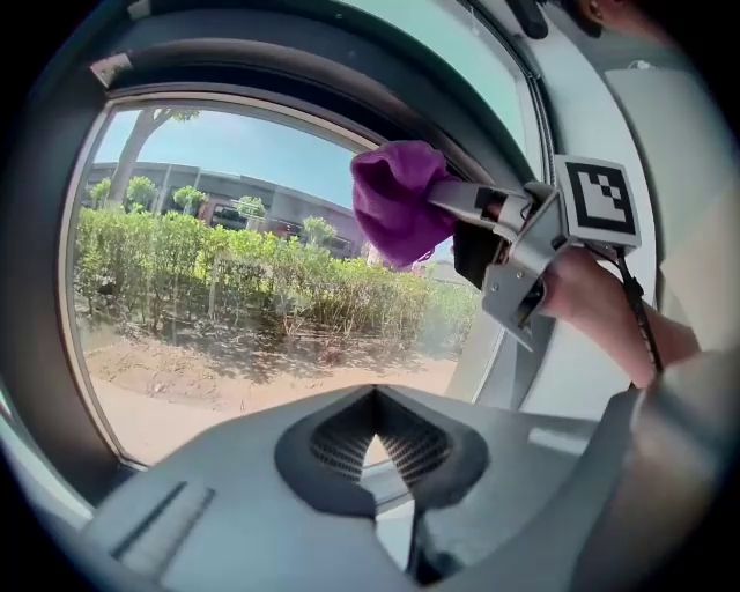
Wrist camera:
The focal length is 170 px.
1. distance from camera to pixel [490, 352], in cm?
about 42.7 centimetres
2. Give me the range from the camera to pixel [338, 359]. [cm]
about 115.6 centimetres
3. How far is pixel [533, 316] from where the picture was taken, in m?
about 0.114 metres
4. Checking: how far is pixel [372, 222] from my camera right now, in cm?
about 17.2 centimetres
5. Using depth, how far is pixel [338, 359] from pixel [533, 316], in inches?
about 46.3 inches
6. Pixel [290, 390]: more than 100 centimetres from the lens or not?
nope
